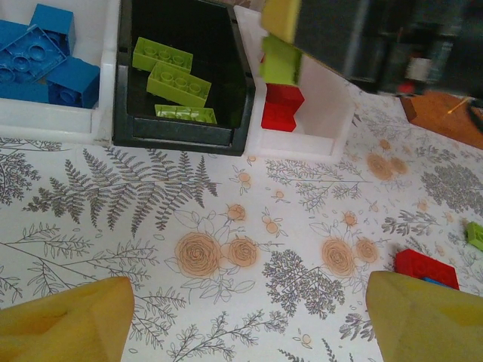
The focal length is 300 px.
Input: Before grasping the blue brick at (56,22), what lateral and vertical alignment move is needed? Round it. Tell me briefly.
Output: Just 19 centimeters left and 9 centimeters up.
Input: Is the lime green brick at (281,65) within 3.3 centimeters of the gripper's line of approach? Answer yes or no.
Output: no
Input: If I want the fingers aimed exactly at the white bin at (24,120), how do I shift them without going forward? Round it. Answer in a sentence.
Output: Move 17 centimeters left and 2 centimeters up to align with the white bin at (24,120).
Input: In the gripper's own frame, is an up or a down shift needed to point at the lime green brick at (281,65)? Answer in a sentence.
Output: To aim directly at the lime green brick at (281,65), the end effector must shift, in its own frame, up.
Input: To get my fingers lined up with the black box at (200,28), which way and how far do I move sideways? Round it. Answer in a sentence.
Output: I'd say 5 centimeters left.
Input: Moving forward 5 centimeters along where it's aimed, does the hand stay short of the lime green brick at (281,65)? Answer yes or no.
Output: yes
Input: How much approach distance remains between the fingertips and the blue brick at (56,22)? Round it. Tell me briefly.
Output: About 25 centimeters, forward only.
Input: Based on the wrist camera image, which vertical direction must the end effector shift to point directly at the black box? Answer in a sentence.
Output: It has to go up to point at the black box.
